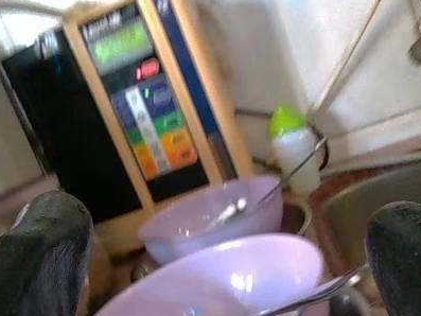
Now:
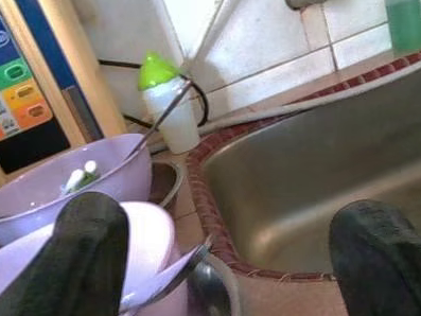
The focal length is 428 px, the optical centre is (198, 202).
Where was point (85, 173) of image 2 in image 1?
[236, 209]
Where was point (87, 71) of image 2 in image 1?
[228, 122]
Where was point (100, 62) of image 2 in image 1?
[235, 112]
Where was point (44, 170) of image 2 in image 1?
[188, 203]
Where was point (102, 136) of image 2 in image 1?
[236, 176]
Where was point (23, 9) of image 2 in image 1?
[184, 73]
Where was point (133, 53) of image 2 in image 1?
[262, 103]
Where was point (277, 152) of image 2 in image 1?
[396, 197]
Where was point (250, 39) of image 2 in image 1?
[373, 91]
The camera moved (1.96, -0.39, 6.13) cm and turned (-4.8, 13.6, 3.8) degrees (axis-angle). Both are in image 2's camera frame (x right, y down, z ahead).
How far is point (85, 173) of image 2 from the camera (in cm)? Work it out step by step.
Match in image 1: (236, 209)
Lens distortion: small
Corrected for the turn = (236, 209) rotated by (4.8, -13.6, -3.8) degrees = (133, 174)
Shift in x = 133 - 85 = 48 px
Pixels from centre = 133 - 198 = -65 px
Depth = (focal length * move right - pixels from centre * move ahead) / shift = (428 * 1.96 - (-65) * 6.13) / 48 = (838.88 - (-398.45)) / 48 = 1237.33 / 48 = 25.8 cm
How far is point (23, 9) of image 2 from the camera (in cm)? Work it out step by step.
Match in image 1: (184, 73)
Lens distortion: small
Corrected for the turn = (184, 73) rotated by (4.8, -13.6, -3.8) degrees = (67, 31)
Shift in x = 67 - 23 = 44 px
Pixels from centre = 67 - 198 = -131 px
Depth = (focal length * move right - pixels from centre * move ahead) / shift = (428 * 1.96 - (-131) * 6.13) / 44 = (838.88 - (-803.03)) / 44 = 1641.91 / 44 = 37.3 cm
